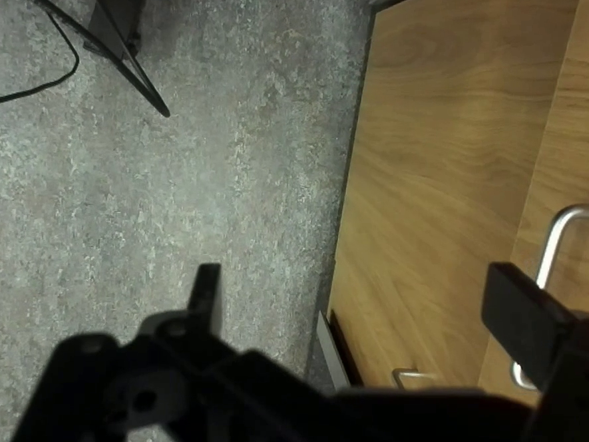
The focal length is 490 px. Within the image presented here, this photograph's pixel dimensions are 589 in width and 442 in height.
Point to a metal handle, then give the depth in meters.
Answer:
[550, 247], 0.284 meters

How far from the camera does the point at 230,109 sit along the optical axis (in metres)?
0.998

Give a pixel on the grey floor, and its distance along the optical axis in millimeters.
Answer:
(229,157), 1028 millimeters

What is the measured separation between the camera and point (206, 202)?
1052mm

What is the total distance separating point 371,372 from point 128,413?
2.139ft

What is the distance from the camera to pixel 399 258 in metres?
0.646

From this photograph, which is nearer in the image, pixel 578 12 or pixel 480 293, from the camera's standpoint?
pixel 578 12

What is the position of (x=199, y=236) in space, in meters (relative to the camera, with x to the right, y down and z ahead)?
(-0.213, 0.035, 1.074)

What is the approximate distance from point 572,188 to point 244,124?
78.0cm

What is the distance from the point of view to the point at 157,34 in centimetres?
93.2

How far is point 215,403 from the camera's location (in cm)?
9.3

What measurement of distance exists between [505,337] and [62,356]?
12.4cm

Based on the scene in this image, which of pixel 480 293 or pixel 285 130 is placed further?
pixel 285 130

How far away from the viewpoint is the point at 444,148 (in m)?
0.539

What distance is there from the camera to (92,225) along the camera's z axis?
1029 millimetres

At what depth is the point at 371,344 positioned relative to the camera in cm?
73.3

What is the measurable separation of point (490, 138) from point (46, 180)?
0.874m

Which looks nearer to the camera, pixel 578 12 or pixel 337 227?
pixel 578 12

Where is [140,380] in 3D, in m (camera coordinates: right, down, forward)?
(-0.035, 0.037, 0.110)
